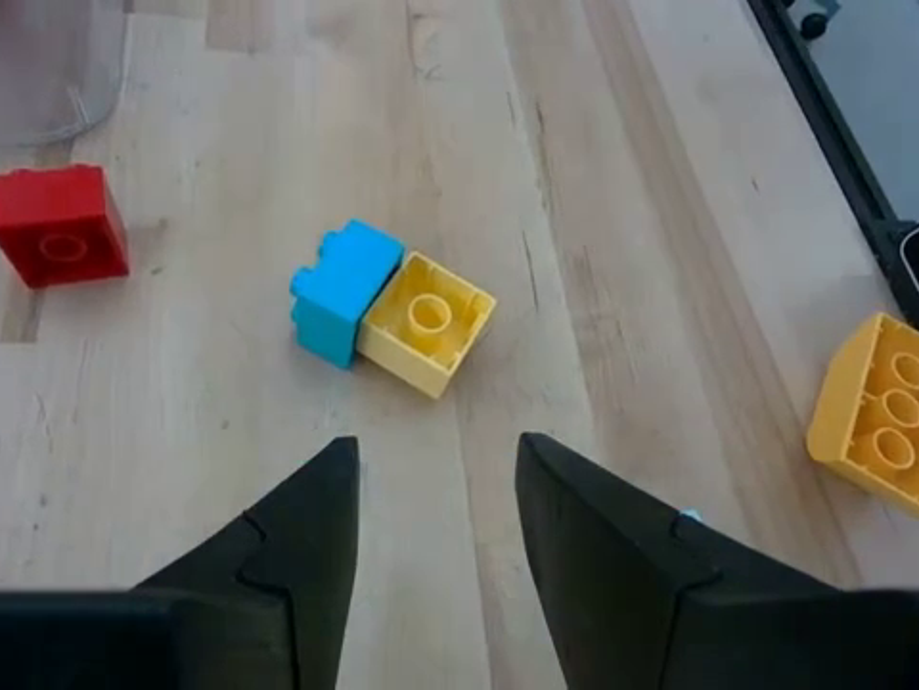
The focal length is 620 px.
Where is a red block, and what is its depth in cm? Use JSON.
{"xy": [56, 223], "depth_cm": 17.6}
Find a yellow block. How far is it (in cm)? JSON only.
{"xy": [391, 317], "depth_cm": 18.7}
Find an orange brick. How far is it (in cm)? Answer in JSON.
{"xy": [889, 414], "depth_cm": 19.3}
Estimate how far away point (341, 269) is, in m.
0.180
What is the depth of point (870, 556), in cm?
19.6
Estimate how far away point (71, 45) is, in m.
0.246
